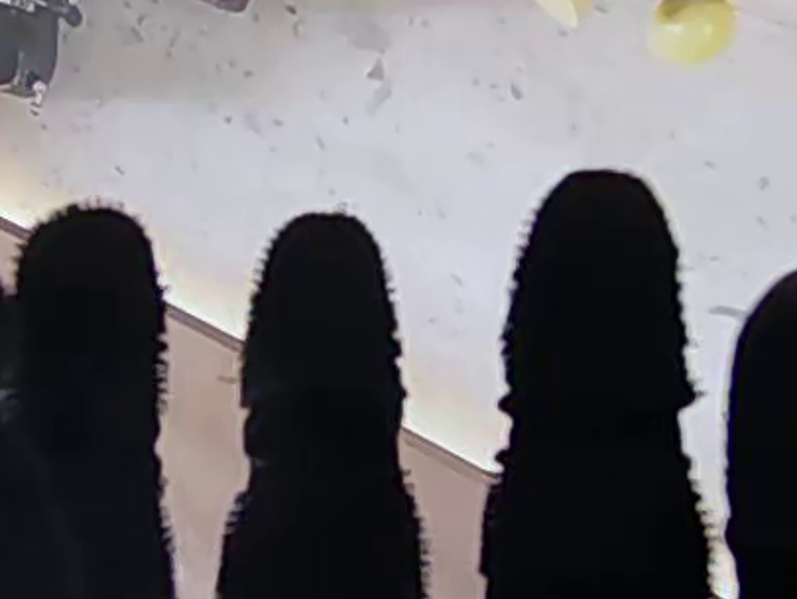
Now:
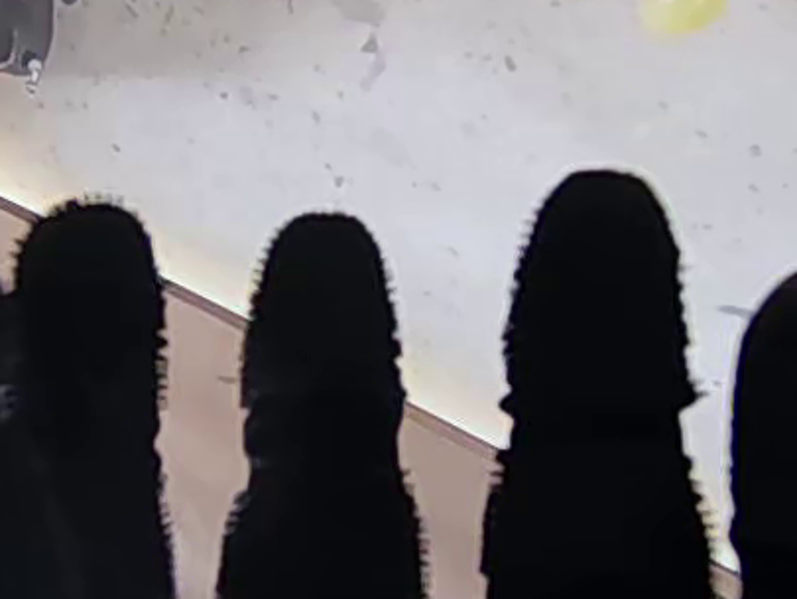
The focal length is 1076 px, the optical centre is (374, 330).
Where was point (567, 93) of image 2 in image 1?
[574, 122]
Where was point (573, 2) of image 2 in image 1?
[580, 32]
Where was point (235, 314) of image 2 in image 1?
[233, 335]
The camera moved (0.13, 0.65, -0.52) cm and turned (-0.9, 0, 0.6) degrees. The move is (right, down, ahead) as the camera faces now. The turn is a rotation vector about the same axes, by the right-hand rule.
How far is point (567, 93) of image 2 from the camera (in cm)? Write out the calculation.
Match in image 1: (574, 122)
Lens distortion: small
With the camera's turn undone = (574, 122) rotated by (0.9, 0, -0.6) degrees = (572, 102)
Shift in y = 102 - 93 = 9 px, too small to triangulate
Depth by eye ≈ 60.8 cm
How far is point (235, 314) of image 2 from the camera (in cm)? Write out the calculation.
Match in image 1: (233, 335)
Lens distortion: small
With the camera's turn undone = (233, 335) rotated by (0.9, 0, -0.6) degrees = (233, 320)
Shift in y = 320 - 314 = 6 px, too small to triangulate
Depth by eye ≈ 70.6 cm
